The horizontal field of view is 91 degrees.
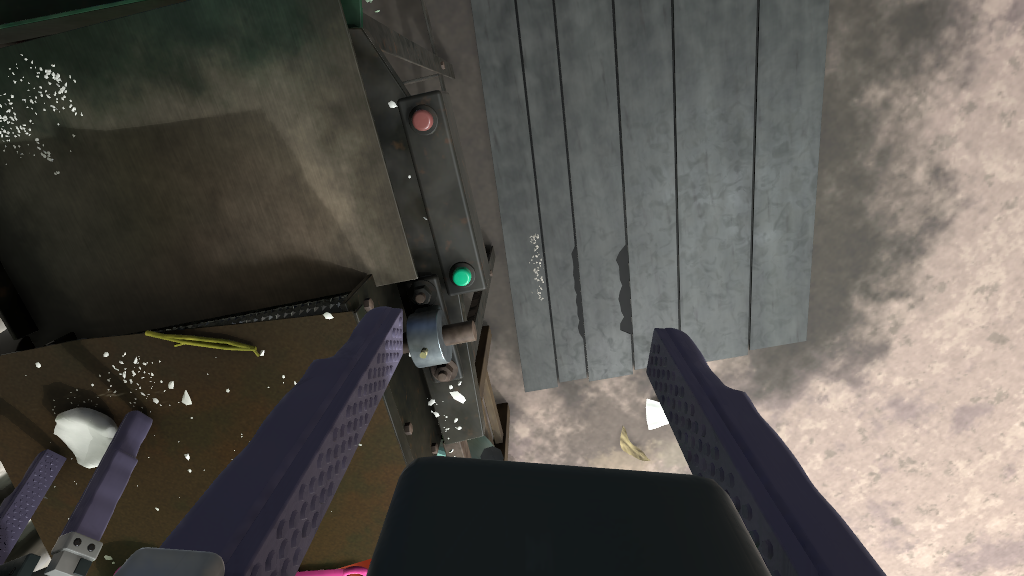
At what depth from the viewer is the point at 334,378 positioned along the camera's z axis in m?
0.120

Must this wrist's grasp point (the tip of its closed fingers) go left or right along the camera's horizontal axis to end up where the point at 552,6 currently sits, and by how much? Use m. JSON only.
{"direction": "right", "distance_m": 0.079}

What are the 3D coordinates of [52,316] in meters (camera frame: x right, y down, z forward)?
(-0.422, 0.026, 0.467)

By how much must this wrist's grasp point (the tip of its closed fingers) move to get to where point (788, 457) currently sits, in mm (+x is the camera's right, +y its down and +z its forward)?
(52, 17, -64)

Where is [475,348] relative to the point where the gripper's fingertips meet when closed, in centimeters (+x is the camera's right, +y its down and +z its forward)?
(-5.8, 7.1, 57.8)

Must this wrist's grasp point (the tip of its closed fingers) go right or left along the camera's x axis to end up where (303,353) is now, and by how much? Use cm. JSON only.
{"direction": "left", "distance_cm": 16.4}

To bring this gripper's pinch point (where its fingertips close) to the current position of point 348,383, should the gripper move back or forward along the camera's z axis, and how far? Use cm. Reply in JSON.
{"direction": "back", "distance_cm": 4.8}

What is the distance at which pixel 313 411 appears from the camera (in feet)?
0.349

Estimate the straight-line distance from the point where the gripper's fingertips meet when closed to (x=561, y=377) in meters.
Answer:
1.193

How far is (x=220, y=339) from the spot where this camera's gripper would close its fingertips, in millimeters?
313

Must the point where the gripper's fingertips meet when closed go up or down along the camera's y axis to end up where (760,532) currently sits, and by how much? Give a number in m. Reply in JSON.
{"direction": "down", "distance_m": 0.026}

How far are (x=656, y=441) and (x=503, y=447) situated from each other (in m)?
0.471

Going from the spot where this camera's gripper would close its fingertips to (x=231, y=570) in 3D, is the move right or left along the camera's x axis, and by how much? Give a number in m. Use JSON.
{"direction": "left", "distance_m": 0.044}

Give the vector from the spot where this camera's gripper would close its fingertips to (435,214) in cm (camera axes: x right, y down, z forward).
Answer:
(-7.3, -8.3, 28.7)

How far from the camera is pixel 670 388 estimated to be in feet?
0.467

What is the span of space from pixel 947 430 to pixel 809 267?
64.4 centimetres

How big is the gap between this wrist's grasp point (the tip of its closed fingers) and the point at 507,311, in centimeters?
111.3

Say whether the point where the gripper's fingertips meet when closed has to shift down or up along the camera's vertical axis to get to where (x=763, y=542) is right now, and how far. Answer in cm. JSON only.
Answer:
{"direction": "down", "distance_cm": 2.6}

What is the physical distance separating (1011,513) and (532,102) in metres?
1.765

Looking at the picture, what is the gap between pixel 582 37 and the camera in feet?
3.494
